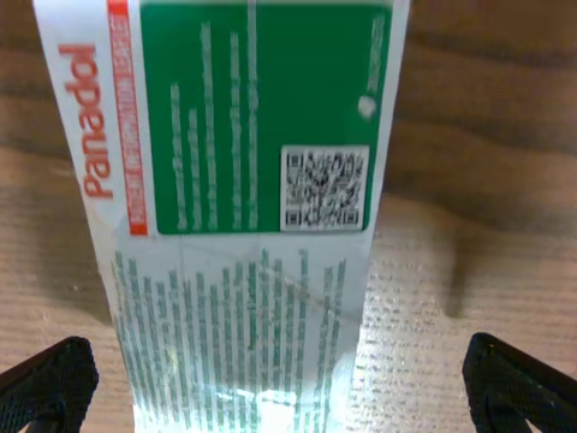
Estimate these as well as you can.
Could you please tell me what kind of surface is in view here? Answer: It is a brown surface with a wood grain.
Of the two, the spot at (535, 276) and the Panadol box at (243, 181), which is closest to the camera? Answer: The Panadol box at (243, 181)
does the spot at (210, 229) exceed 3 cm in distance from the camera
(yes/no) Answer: Yes
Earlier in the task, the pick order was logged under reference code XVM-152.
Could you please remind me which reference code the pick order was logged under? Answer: XVM-152
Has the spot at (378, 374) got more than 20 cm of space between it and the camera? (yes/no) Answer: No
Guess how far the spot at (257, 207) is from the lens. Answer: About 6.0 cm
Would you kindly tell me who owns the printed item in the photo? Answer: I can't tell who owns it from the photo.
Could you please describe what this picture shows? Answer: A white and green Panadol patient information leaflet with a red strip and a QR code lies on a wood-grained surface, with dark gripper fingers visible at the lower corners.
